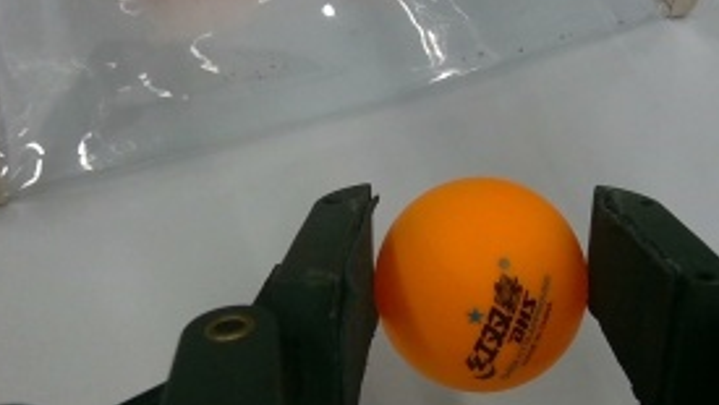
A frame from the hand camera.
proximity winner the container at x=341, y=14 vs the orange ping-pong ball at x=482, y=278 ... the orange ping-pong ball
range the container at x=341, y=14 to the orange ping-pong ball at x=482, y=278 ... 15.0cm
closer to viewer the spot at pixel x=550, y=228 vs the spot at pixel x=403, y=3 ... the spot at pixel x=550, y=228
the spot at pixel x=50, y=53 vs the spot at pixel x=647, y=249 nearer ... the spot at pixel x=647, y=249
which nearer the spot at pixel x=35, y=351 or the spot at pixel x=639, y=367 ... the spot at pixel x=639, y=367
